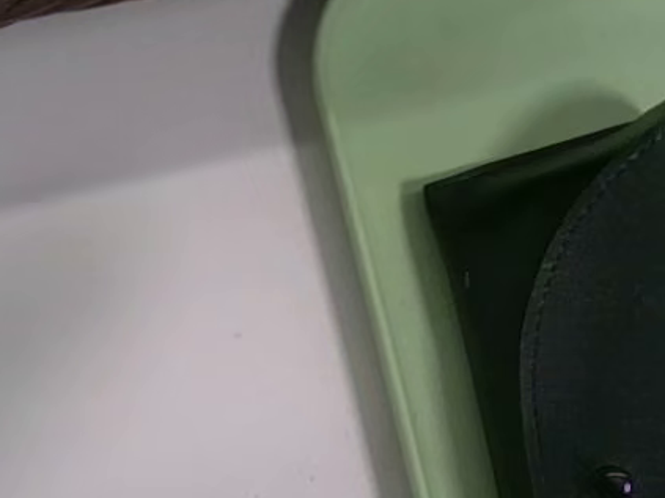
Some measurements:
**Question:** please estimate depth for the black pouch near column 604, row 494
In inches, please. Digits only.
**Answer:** 9.4

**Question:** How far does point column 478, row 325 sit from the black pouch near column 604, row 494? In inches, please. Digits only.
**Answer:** 2.0

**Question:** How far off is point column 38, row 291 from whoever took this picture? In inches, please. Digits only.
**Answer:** 10.1

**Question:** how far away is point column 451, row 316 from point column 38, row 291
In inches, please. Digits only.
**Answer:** 4.3

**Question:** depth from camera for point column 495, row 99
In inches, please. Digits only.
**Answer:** 11.2

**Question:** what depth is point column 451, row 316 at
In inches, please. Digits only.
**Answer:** 10.7

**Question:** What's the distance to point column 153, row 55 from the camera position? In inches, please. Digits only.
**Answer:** 10.7

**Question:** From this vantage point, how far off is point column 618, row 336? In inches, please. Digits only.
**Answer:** 9.6

